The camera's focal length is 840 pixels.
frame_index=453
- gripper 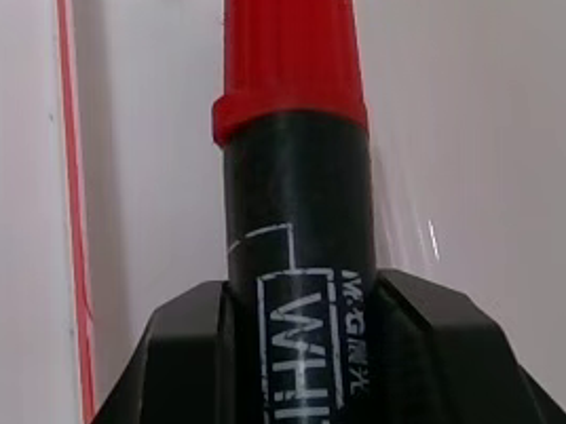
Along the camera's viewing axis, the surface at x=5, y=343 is 13 cm out.
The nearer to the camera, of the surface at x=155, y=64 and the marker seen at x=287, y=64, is the marker seen at x=287, y=64.
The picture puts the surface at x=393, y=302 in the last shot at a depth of 9 cm.
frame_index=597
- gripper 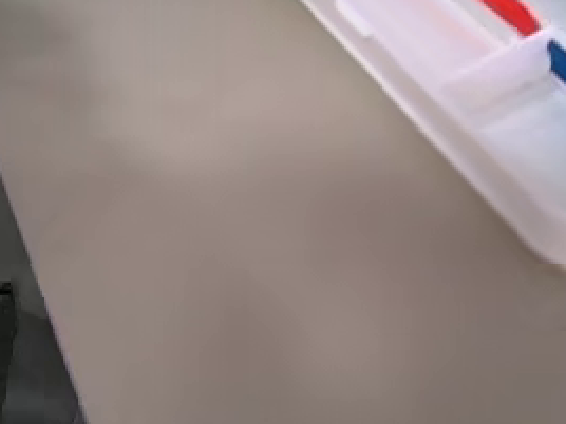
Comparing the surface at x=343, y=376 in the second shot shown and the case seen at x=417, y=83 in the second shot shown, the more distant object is the case seen at x=417, y=83 in the second shot shown.
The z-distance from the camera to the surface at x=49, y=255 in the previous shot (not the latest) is 14 cm.
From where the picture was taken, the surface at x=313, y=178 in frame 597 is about 23 cm away.
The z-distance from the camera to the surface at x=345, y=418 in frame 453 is 8 cm.
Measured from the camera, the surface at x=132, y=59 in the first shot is 16 cm away.
